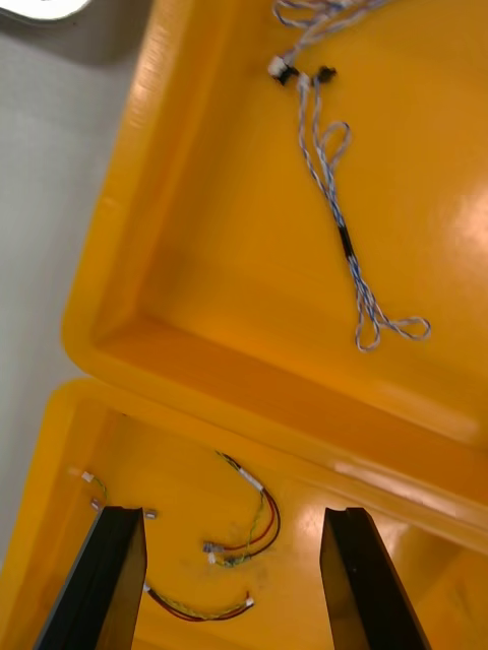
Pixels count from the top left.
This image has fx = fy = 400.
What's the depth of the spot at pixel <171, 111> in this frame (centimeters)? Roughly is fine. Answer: It's roughly 18cm from the lens.
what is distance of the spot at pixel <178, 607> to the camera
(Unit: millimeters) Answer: About 351mm from the camera.
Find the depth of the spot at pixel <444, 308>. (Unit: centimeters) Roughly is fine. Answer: The spot at pixel <444, 308> sits about 25cm away.
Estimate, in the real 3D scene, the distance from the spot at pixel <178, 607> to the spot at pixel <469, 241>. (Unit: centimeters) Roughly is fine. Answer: Around 37cm, point to point.
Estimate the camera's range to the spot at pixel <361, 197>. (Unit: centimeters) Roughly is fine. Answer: Roughly 24cm from the viewpoint.
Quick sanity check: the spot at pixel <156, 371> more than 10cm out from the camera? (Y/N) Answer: Y
